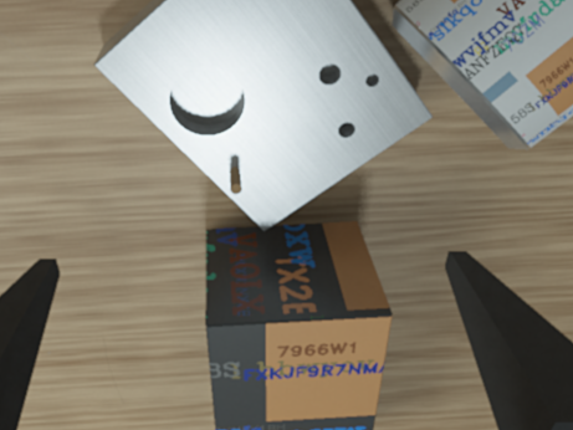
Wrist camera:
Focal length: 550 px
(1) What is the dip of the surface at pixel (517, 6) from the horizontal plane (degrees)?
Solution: 38
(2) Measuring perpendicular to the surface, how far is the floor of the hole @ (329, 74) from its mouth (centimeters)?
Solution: 1
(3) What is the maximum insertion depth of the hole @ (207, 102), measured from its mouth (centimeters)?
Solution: 1
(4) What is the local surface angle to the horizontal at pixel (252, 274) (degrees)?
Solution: 90
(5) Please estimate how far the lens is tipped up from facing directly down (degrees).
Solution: 36
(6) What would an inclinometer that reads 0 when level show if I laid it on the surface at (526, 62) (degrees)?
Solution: 16
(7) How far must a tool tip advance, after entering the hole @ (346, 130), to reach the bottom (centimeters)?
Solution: 1
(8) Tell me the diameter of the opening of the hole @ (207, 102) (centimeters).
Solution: 3
